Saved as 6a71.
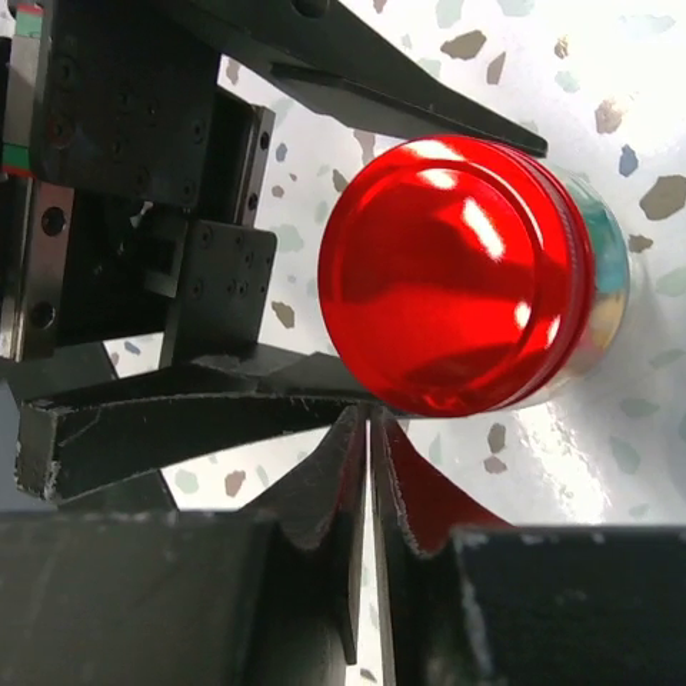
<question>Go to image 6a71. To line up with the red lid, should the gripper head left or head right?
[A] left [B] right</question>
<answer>[B]</answer>
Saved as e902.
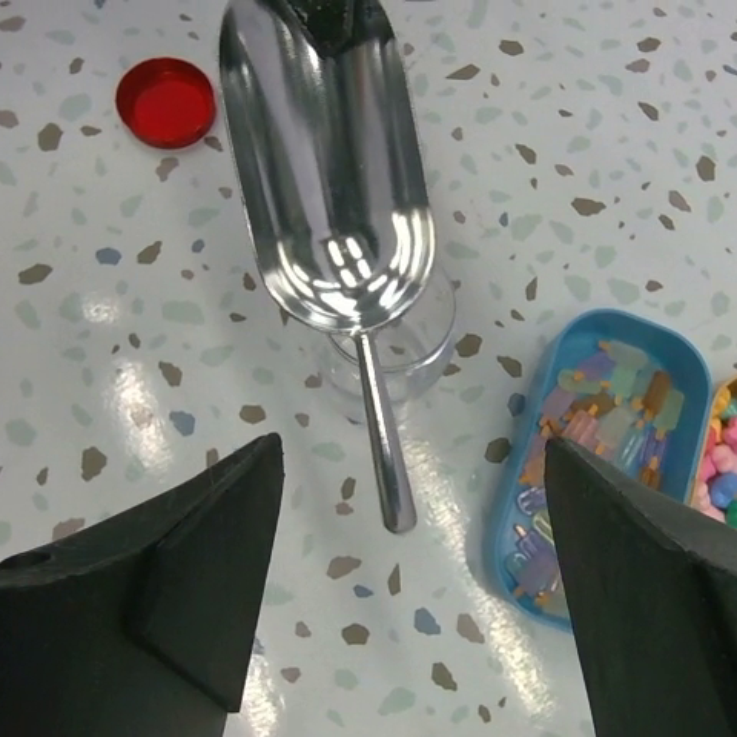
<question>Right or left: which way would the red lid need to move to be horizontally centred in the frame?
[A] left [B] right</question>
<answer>[B]</answer>
